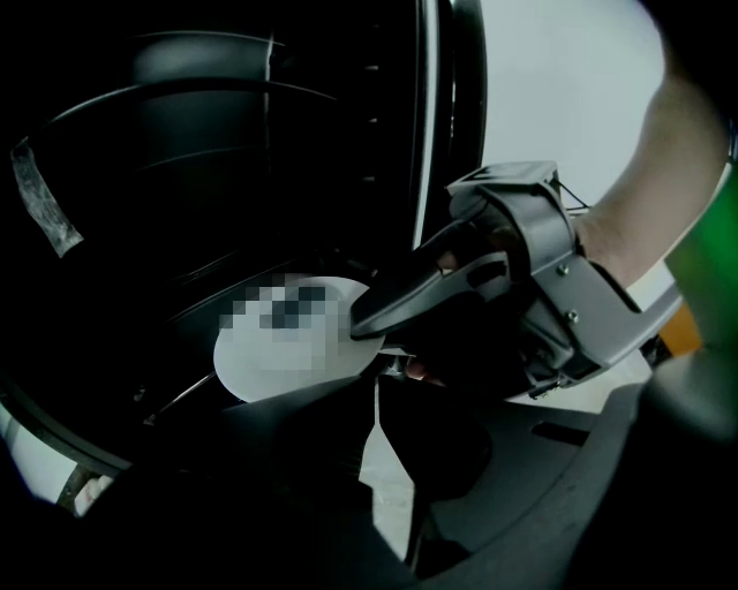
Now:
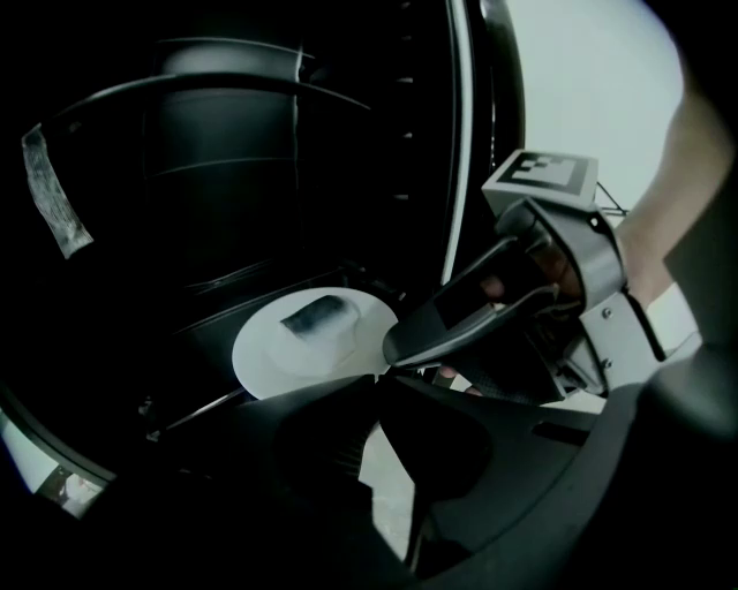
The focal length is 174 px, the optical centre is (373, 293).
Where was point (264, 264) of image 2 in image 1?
[242, 252]
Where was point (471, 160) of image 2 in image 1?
[434, 139]
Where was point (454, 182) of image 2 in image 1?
[418, 163]
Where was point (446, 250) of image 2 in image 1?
[413, 228]
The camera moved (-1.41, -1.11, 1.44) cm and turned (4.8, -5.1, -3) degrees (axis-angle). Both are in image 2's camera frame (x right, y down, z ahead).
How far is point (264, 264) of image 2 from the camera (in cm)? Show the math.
In image 1: (242, 252)
Lens distortion: too large to triangulate
Depth by eye ≈ 30.1 cm
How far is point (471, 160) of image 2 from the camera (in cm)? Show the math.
In image 1: (434, 139)
Lens distortion: too large to triangulate
Depth by eye ≈ 14.5 cm
